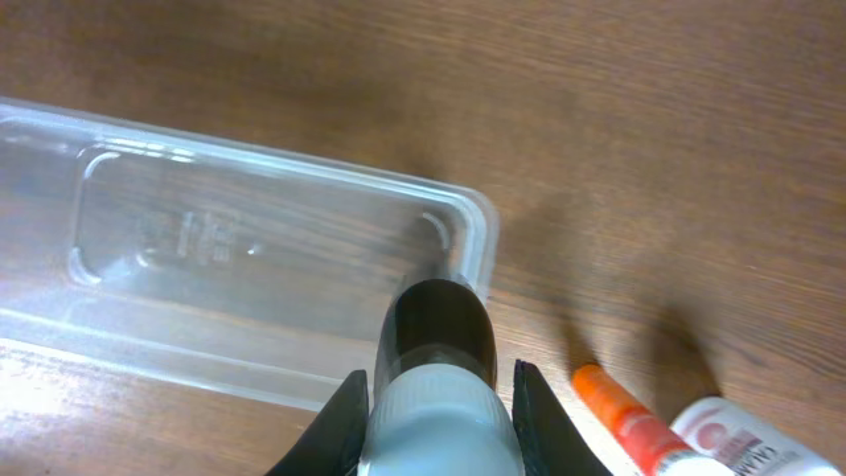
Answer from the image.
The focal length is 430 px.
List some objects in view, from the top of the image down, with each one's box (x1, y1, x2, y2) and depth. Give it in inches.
1. clear plastic container: [0, 98, 497, 410], 13.0 in
2. orange bottle: [572, 364, 732, 476], 8.7 in
3. white bottle: [672, 397, 841, 476], 11.6 in

